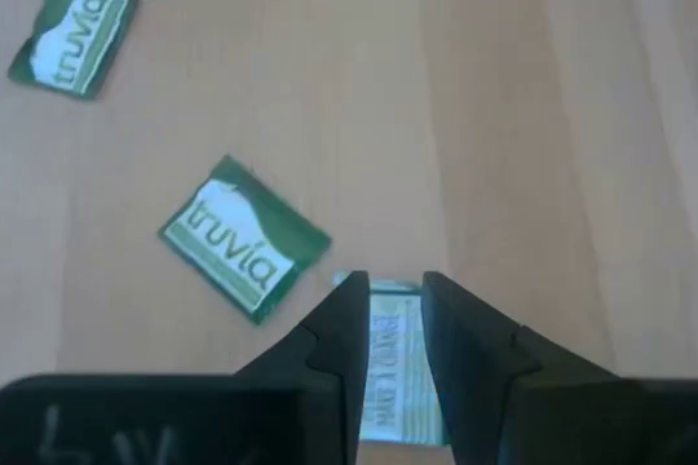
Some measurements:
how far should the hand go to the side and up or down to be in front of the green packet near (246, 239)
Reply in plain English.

Move the gripper 4.9 cm left and 0.0 cm up.

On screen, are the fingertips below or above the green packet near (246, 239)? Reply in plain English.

In the picture, the fingertips are below the green packet near (246, 239).

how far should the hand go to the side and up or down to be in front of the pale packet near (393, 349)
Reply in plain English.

Move the gripper 0.3 cm right and 2.9 cm down.

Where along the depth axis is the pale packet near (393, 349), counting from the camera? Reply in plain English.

Approximately 13.8 cm.

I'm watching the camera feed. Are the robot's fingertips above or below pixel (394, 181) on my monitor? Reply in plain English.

The robot's fingertips appear below pixel (394, 181) in the image.

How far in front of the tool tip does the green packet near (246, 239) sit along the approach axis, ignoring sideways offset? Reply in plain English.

Close to 4.3 cm.

